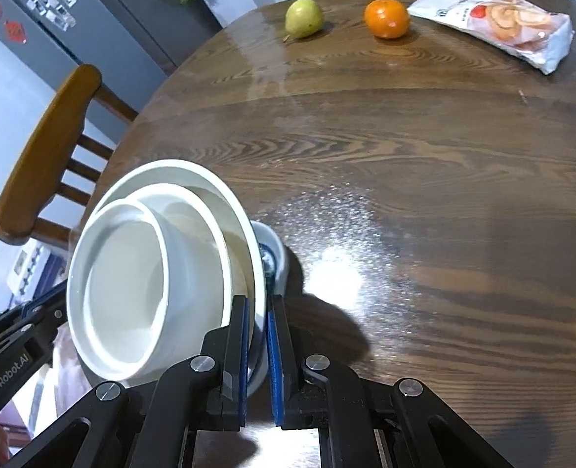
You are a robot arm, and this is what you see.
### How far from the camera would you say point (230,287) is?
11.1 cm

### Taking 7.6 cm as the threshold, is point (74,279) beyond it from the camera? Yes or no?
yes

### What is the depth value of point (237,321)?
9.8 cm

